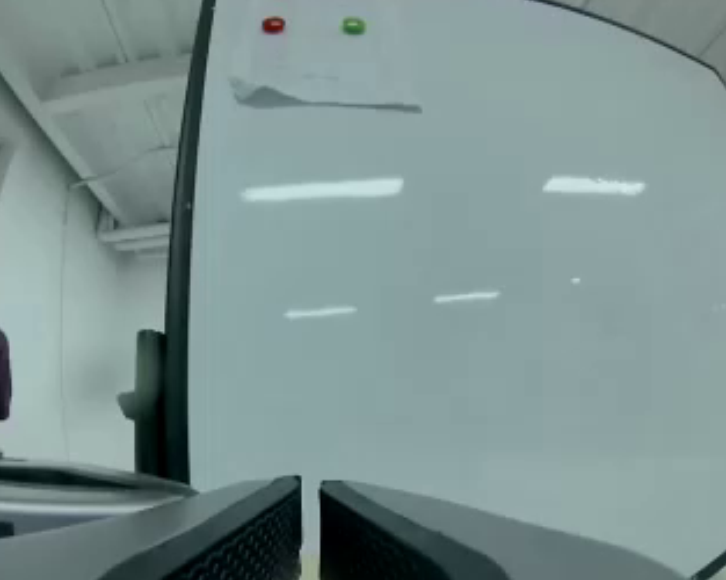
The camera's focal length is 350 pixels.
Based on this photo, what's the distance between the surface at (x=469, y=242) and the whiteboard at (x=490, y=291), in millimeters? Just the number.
47

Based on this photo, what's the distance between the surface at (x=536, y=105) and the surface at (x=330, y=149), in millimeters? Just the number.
274

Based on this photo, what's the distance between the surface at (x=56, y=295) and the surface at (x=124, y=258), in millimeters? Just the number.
882

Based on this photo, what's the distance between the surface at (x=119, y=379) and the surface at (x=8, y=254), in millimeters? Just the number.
1421

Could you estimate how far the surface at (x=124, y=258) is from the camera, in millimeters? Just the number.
2451

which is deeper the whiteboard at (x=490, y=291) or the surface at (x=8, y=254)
surface at (x=8, y=254)

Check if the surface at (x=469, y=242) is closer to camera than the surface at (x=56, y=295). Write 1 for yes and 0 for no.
1

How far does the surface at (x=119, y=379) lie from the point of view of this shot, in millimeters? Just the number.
2309

